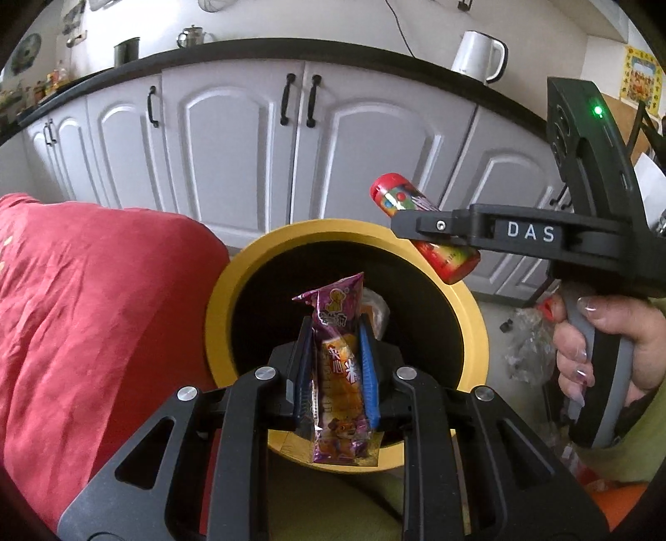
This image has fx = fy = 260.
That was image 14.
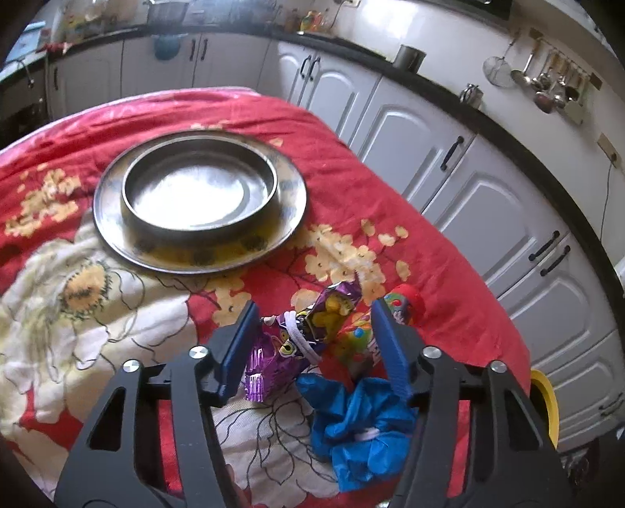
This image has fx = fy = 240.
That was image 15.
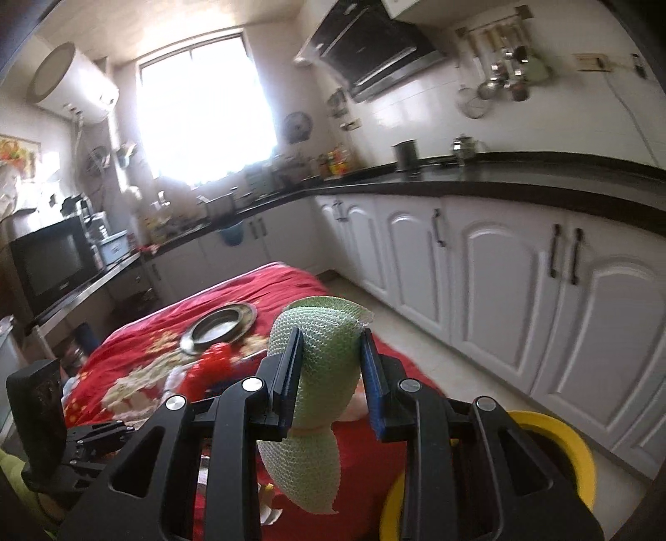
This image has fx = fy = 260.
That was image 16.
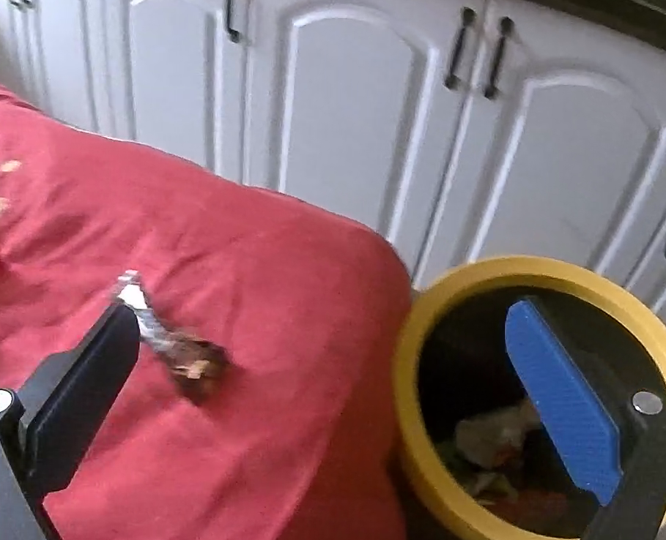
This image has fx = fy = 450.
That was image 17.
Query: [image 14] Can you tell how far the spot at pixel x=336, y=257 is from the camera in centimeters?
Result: approximately 33.1 cm
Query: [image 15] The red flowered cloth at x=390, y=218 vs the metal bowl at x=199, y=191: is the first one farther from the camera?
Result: yes
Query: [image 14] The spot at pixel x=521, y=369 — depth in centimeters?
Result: approximately 69.6 cm
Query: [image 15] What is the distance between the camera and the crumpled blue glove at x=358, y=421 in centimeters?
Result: approximately 9.9 cm
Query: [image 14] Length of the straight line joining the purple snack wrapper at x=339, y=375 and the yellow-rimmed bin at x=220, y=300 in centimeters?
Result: approximately 15.9 cm
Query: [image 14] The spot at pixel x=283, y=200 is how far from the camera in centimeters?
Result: approximately 69.3 cm
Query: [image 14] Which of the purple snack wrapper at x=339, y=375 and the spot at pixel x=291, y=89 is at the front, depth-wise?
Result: the purple snack wrapper at x=339, y=375
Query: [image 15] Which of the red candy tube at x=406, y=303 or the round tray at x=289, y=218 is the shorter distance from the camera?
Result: the red candy tube
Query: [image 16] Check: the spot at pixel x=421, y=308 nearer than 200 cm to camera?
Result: yes
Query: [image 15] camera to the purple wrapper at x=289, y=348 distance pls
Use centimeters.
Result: approximately 11.1 cm
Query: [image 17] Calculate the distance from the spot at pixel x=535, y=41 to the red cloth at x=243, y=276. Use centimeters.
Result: approximately 55.2 cm
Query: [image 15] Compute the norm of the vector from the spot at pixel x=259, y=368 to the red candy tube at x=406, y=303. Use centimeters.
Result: approximately 11.2 cm
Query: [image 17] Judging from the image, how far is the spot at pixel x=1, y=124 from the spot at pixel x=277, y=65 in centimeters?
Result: approximately 51.9 cm
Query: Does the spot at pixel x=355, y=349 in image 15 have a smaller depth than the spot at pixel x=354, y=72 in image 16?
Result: yes
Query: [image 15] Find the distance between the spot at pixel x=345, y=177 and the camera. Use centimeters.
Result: approximately 27.0 cm
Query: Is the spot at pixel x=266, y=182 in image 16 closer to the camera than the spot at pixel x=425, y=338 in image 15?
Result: no
